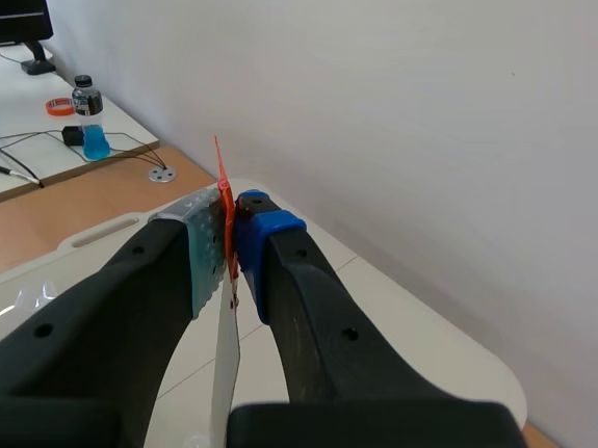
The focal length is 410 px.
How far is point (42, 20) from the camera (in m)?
1.267
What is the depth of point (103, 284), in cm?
7.5
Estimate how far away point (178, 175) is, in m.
1.092
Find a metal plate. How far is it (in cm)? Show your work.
Position in the image: (159, 175)
Edges: (149, 174), (176, 174)
Apparent size = 176 - 149 = 27 px
True size: about 7.1 cm
Distance = focal length * true size / apparent size = 410 * 7.1 / 27 = 107.8 cm
